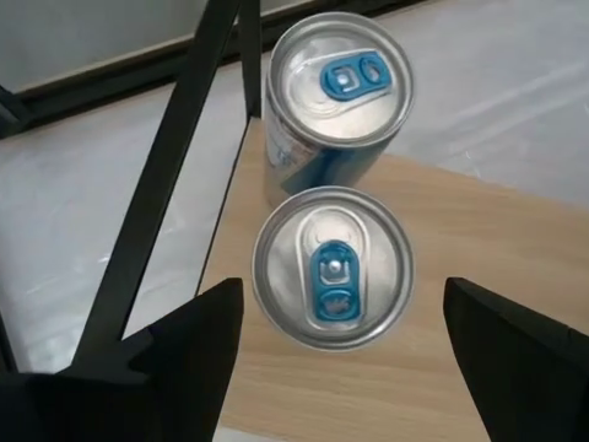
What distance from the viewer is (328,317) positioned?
121 mm

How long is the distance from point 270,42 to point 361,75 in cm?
21.6

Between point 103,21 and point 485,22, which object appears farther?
point 485,22

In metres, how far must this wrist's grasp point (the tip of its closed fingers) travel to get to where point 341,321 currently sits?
0.016

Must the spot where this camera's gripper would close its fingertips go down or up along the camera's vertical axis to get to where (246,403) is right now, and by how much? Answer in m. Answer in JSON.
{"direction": "down", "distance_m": 0.087}

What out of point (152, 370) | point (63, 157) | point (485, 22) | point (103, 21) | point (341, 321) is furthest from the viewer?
point (485, 22)

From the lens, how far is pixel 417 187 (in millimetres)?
269

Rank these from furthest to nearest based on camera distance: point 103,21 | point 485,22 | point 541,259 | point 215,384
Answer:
point 485,22, point 103,21, point 541,259, point 215,384

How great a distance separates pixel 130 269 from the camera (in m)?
0.115

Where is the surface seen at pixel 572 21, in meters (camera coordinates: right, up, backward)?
(0.261, 0.187, -0.364)

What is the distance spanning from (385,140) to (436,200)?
0.490 ft

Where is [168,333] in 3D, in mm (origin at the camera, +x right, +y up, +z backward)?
(-23, -20, -71)

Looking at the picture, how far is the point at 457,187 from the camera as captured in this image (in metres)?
0.271

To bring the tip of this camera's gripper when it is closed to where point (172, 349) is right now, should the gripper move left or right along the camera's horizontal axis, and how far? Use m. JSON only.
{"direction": "left", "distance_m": 0.033}

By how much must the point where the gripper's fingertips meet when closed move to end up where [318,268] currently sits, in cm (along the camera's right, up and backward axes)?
(-0.5, 0.5, -1.4)

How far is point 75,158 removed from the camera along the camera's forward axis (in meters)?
0.302

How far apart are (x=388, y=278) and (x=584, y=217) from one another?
0.231 m

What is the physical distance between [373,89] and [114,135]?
0.787 ft

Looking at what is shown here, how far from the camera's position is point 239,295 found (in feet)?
0.328

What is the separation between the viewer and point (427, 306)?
0.255m

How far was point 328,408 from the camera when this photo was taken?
23.5 centimetres

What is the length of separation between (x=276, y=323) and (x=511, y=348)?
6.8cm

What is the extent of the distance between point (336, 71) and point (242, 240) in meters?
0.143

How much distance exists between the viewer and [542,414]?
66mm

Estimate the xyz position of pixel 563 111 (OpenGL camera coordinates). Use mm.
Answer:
(238, 97, -343)

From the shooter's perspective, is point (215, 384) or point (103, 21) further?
point (103, 21)

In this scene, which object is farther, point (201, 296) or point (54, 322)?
point (54, 322)
